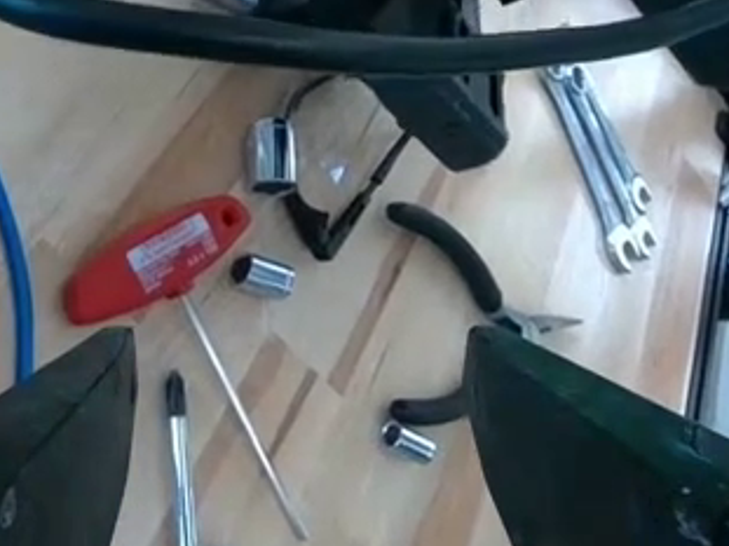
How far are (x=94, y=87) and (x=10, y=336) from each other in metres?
0.093

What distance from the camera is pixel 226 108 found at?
0.965 feet

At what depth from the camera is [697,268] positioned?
558 millimetres

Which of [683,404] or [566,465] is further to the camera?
[683,404]

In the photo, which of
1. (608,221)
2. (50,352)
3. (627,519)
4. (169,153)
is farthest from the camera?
(608,221)

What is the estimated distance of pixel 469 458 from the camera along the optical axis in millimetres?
353

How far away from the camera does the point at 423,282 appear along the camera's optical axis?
355 millimetres

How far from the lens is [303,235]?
1.006ft

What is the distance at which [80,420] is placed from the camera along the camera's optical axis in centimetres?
7.5

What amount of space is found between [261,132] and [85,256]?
0.087 m

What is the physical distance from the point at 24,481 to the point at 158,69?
0.238 m

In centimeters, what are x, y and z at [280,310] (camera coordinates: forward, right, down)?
(29.4, -3.4, 1.4)

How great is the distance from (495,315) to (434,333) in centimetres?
4.1

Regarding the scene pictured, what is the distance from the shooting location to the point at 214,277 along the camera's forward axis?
27.4 centimetres

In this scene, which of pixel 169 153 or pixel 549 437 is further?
pixel 169 153

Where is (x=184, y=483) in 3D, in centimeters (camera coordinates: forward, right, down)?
(24.6, -6.0, 6.9)

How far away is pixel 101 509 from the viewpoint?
8.6 centimetres

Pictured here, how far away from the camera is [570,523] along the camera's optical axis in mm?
85

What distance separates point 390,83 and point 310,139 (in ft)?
0.378

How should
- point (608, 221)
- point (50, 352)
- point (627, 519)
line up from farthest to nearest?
point (608, 221) → point (50, 352) → point (627, 519)

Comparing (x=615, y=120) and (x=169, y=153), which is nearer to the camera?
(x=169, y=153)

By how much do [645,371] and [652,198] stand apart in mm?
124

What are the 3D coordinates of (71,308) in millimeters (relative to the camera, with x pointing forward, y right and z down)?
(226, -91, 11)
